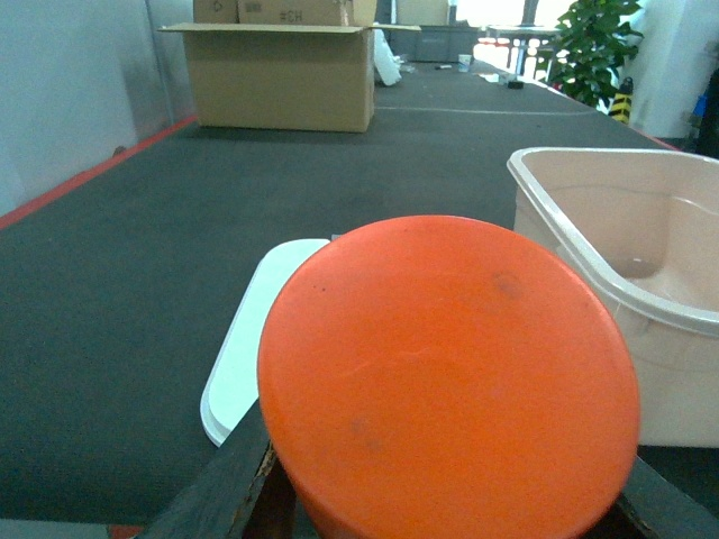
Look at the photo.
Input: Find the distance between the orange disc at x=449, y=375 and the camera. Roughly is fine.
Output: Around 6 cm.
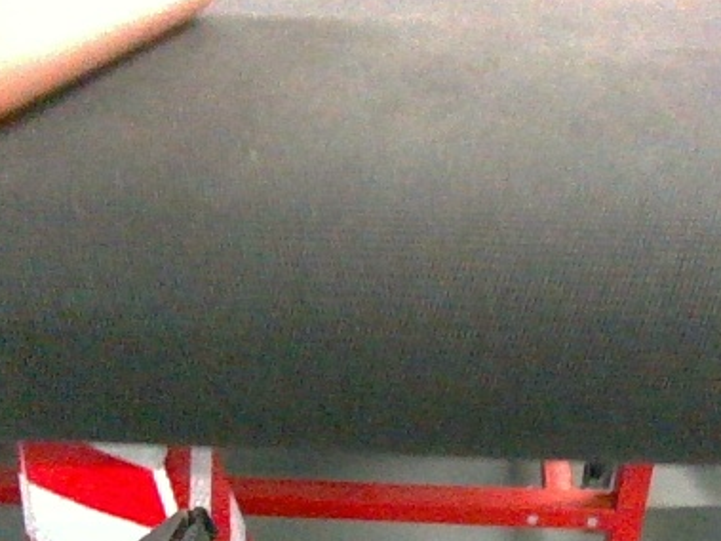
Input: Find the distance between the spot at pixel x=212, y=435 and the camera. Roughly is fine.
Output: Around 22 cm.
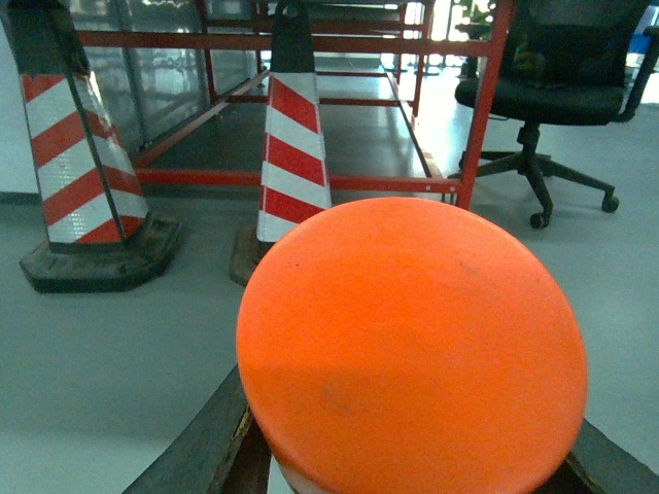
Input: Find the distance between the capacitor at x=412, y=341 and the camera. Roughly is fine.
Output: Around 6 cm.
